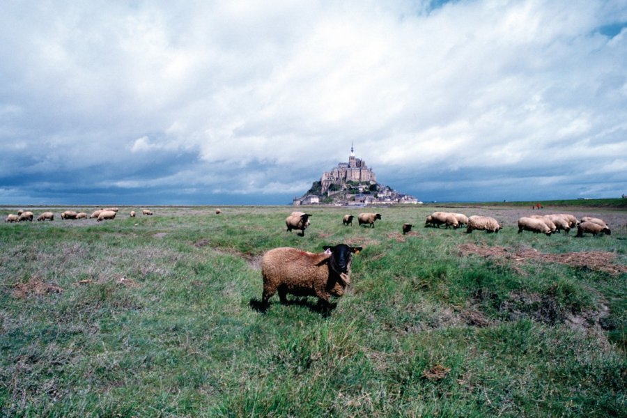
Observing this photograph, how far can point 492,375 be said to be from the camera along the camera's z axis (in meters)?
4.31

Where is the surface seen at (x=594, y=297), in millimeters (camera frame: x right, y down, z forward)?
(8479, 2679, 7926)

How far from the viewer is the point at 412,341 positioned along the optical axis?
17.7 ft

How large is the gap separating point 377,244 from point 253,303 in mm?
8154

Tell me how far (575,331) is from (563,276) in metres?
3.26

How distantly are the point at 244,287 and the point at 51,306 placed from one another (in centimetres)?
474

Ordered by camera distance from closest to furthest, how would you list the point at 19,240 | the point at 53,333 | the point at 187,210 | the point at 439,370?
the point at 439,370 < the point at 53,333 < the point at 19,240 < the point at 187,210

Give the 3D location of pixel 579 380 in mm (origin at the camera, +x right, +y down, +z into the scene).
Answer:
(4552, 2941, 4500)

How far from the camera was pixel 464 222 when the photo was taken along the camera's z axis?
2945cm

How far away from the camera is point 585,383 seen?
4.41 m

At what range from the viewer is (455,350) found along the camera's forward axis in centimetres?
475

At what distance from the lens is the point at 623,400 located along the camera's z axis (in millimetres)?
3936

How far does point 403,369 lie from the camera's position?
13.5 ft

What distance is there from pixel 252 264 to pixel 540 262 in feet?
41.5

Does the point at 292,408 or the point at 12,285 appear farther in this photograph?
the point at 12,285

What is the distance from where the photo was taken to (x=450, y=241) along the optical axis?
15.0 m

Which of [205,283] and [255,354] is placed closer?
[255,354]

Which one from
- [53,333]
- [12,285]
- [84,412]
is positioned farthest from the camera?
[12,285]

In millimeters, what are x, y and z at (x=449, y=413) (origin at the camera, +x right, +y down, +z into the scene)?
(1627, 2442, 3139)

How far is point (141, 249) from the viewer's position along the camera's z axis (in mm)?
12258

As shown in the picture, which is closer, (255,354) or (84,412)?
(84,412)

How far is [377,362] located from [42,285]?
8670 mm

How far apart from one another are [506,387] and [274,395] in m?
3.67
